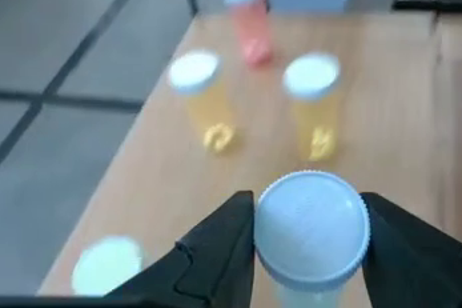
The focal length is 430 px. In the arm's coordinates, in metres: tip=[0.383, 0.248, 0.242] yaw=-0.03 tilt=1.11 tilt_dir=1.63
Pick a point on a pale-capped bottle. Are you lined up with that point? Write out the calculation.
Pale-capped bottle: at (309, 234)
Going straight down, the gripper lands at: (314, 213)
Gap right in the image: about -0.001 m
Gap up in the image: about -0.012 m
Image right, in the arm's axes = (cos(yaw), sin(yaw)) = (cos(-0.03), sin(-0.03)) = (1.000, -0.030)
Image up, in the arm's axes = (-sin(yaw), cos(yaw)) = (0.030, 1.000)
Move = gap right * image right + gap up * image up = -0.001 * (1.000, -0.030) + (-0.012) * (0.030, 1.000) = (-0.001, -0.012) m
Target = tip + move = (0.383, 0.248) + (-0.001, -0.012) = (0.382, 0.236) m
Distance to move = sqrt((-0.001)^2 + (-0.012)^2) = 0.012 m
Lined up (within 0.02 m)? 0.012 < 0.02, so yes
